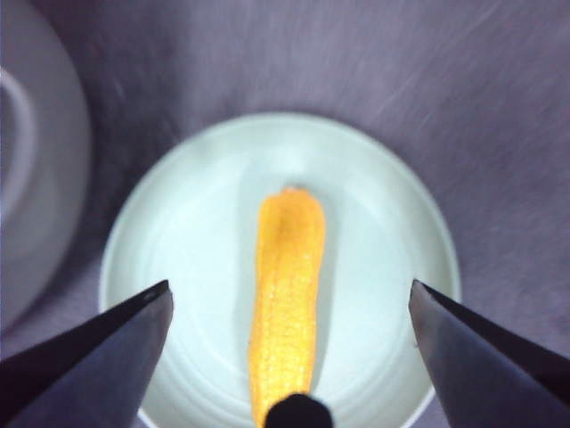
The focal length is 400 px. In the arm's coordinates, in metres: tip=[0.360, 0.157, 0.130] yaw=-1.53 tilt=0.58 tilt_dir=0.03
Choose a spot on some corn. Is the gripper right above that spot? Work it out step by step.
Corn: at (287, 303)
Where the gripper would land: (289, 293)
Error right in the image: about -0.001 m
Error up in the image: about -0.005 m
Image right, in the arm's axes = (cos(yaw), sin(yaw)) = (cos(-1.53), sin(-1.53)) = (0.041, -0.999)
Image up, in the arm's axes = (-sin(yaw), cos(yaw)) = (0.999, 0.041)
Move = error right * image right + error up * image up = -0.001 * (0.041, -0.999) + (-0.005) * (0.999, 0.041) = (-0.005, 0.001) m
New position = tip + move = (0.360, 0.157) + (-0.005, 0.001) = (0.355, 0.158) m
Length of the move = sqrt((-0.005)^2 + 0.001^2) = 0.005 m
Lined up (within 0.02 m)? 0.005 < 0.02, so yes
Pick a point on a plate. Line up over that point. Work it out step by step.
Plate: at (392, 232)
Where the gripper would land: (289, 293)
Error right in the image: about 0.063 m
Error up in the image: about 0.038 m
Image right, in the arm's axes = (cos(yaw), sin(yaw)) = (cos(-1.53), sin(-1.53)) = (0.041, -0.999)
Image up, in the arm's axes = (-sin(yaw), cos(yaw)) = (0.999, 0.041)
Move = error right * image right + error up * image up = 0.063 * (0.041, -0.999) + 0.038 * (0.999, 0.041) = (0.041, -0.061) m
New position = tip + move = (0.360, 0.157) + (0.041, -0.061) = (0.401, 0.096) m
Length of the move = sqrt(0.041^2 + (-0.061)^2) = 0.073 m
Lined up to begin with (within 0.02 m)? 0.073 >= 0.02, so no
